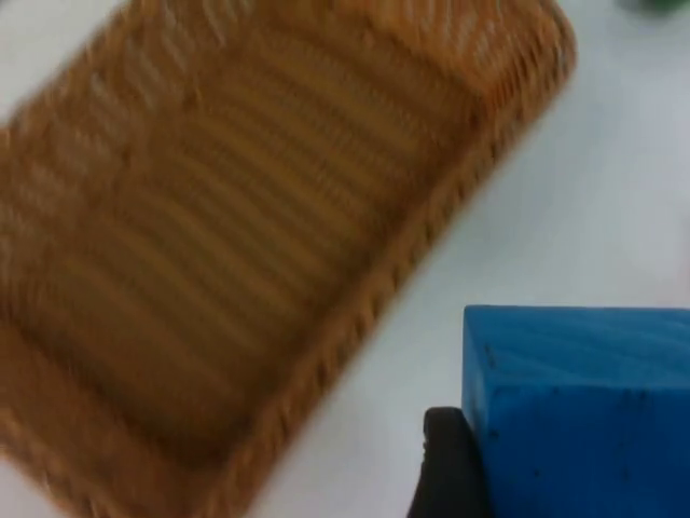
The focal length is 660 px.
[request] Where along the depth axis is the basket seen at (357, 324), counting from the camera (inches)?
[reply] About 10.4 inches.
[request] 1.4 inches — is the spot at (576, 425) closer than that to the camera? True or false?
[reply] False.
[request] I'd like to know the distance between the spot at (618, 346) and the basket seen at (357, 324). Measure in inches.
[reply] Straight line: 6.6 inches.
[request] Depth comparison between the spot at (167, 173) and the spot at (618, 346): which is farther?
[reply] The spot at (167, 173) is more distant.
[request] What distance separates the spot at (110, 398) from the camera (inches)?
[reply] The depth is 12.1 inches.
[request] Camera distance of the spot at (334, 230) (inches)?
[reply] I'd estimate 12.9 inches.
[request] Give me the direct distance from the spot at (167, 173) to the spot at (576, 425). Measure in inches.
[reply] About 11.3 inches apart.
